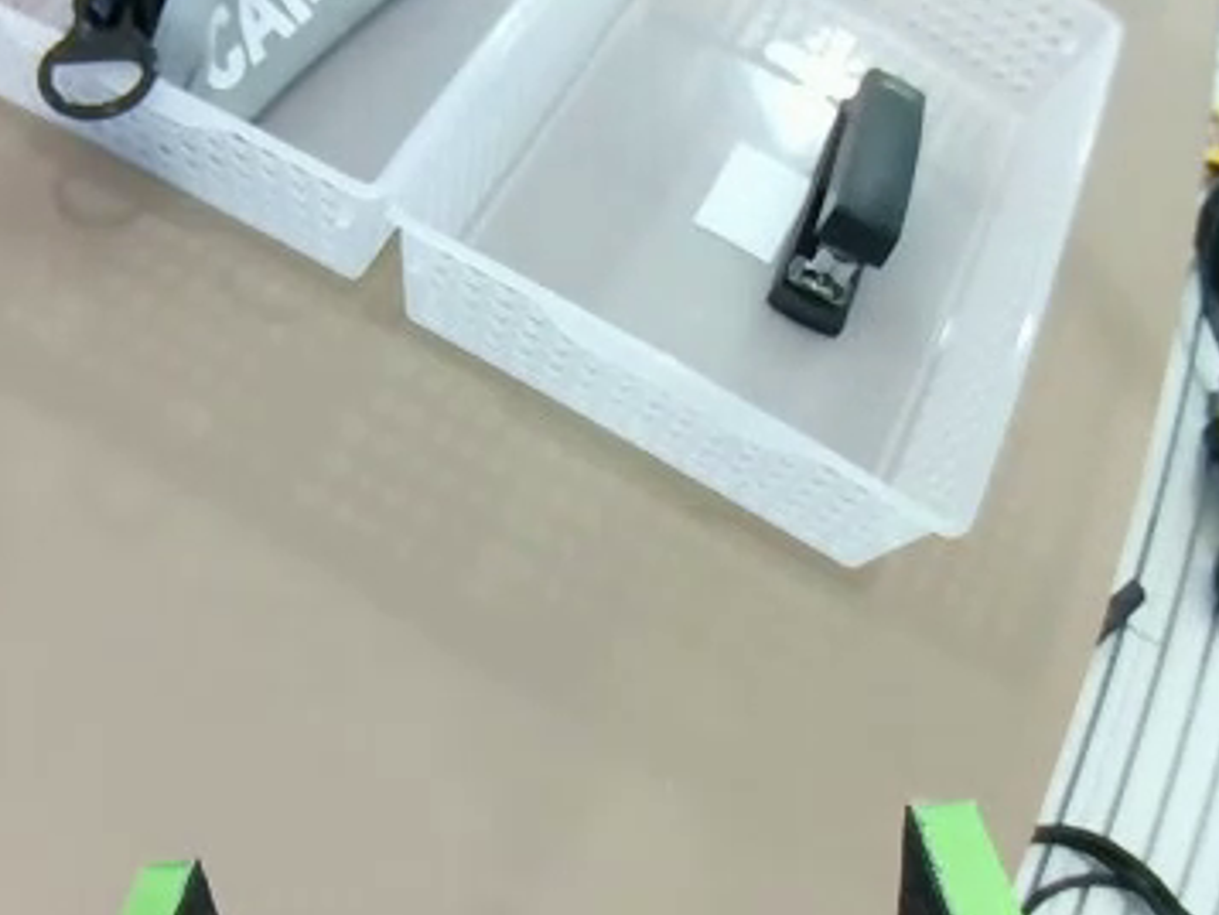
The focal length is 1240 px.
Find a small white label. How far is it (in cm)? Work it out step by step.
Position in the image: (752, 199)
Edge pixels: (715, 182), (792, 220)
Apparent span = sqrt((792 - 715)**2 + (220 - 182)**2) = 86 px
Real span ~ 3.5 cm
Distance from the camera = focal length * real span / apparent span = 1240 * 3.5 / 86 = 50.5 cm
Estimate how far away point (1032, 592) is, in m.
0.45
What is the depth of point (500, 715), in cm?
40.9
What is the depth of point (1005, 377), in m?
0.39
